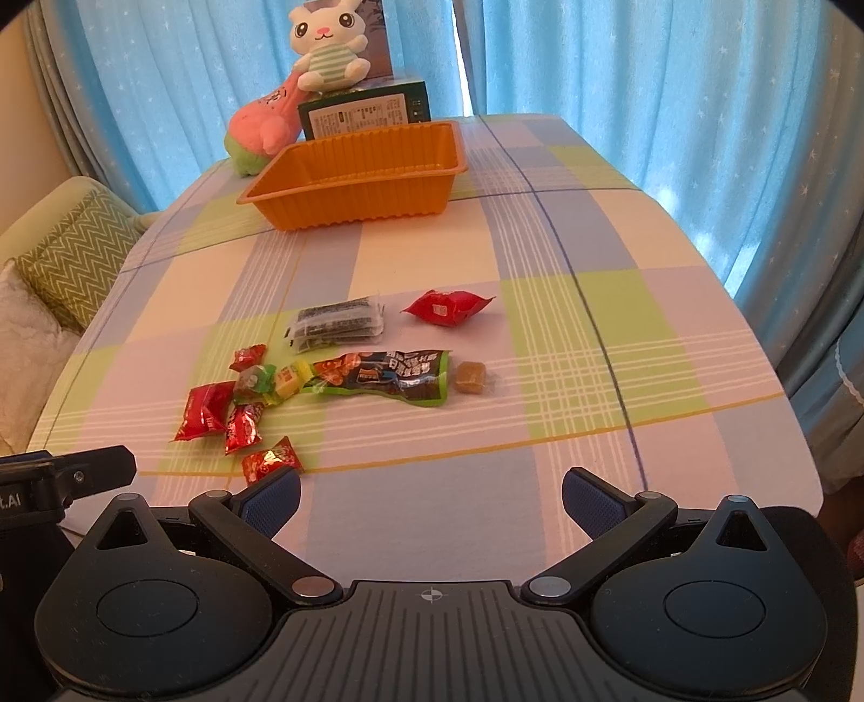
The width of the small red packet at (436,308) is twenty-seven millimetres.
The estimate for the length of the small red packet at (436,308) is sixty-two millimetres.
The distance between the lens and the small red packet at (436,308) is three hundred twenty-six millimetres.
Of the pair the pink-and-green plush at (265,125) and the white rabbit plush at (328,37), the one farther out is the pink-and-green plush.
